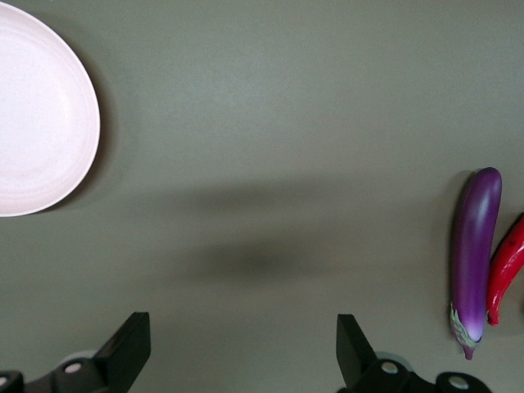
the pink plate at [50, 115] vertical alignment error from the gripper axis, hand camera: Up 13.3 cm.
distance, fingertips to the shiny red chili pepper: 38.2 cm.
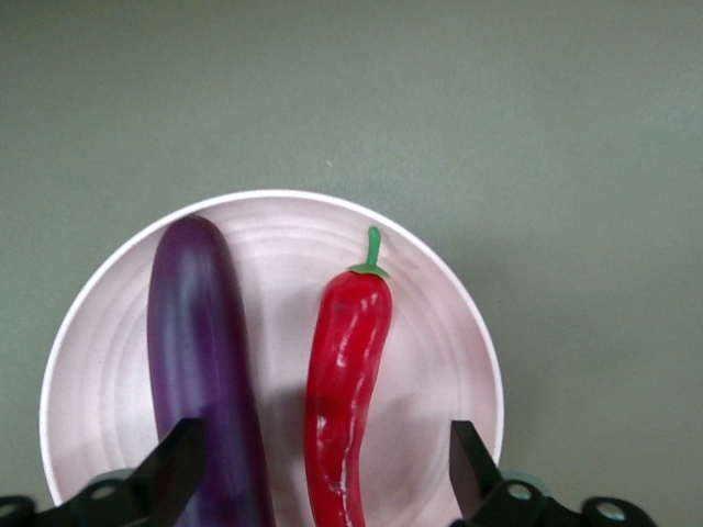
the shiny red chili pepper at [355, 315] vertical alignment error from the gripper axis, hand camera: Up 4.1 cm.
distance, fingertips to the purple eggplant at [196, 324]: 6.6 cm.
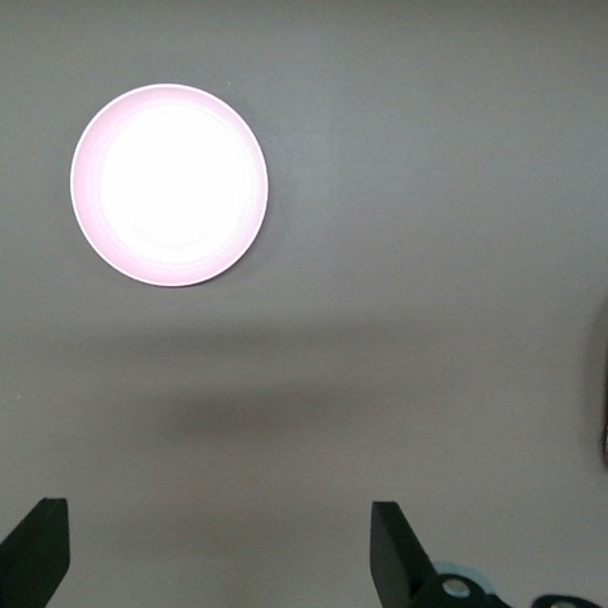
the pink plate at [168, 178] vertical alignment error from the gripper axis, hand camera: Up 17.2 cm.
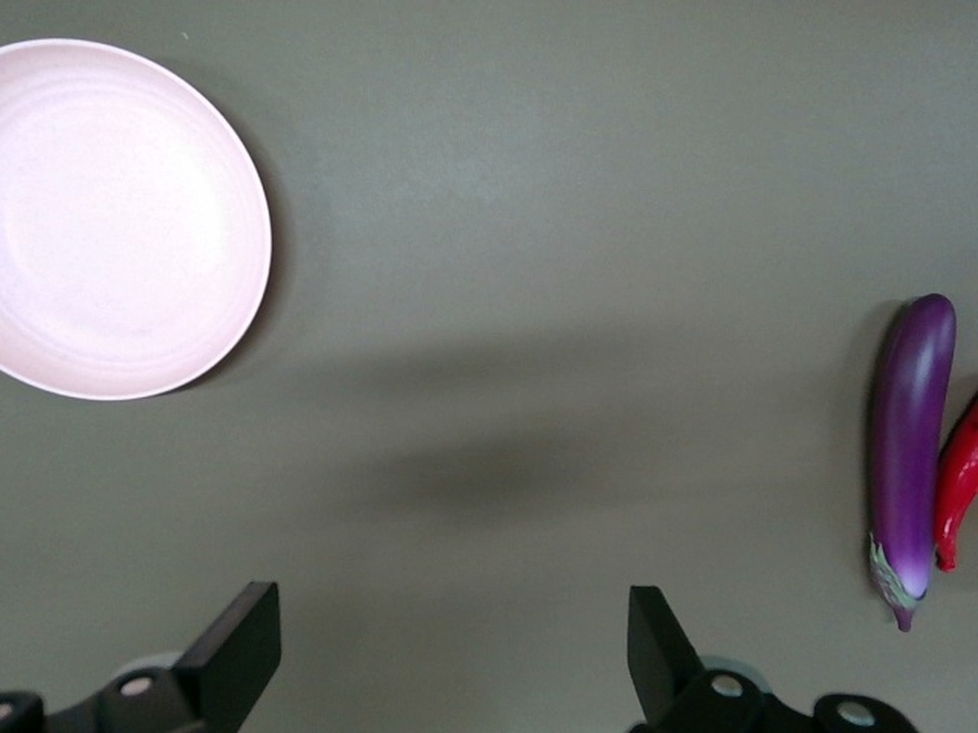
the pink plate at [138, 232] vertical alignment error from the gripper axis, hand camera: Up 12.9 cm.
